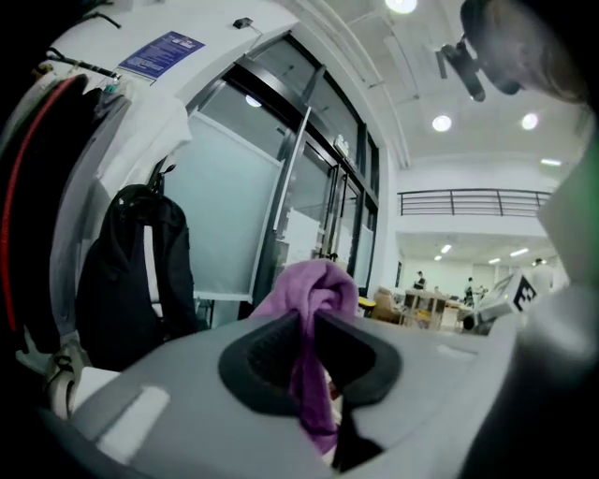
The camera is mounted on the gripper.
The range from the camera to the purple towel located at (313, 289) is 0.1 m.
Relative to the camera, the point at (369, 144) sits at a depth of 3.3 m.
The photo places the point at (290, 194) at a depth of 1.3 m.
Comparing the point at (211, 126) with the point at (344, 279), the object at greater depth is the point at (211, 126).
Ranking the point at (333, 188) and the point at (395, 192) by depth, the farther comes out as the point at (395, 192).
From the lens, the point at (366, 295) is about 2.9 m away.
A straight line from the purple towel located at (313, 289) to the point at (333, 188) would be 1.9 m long.
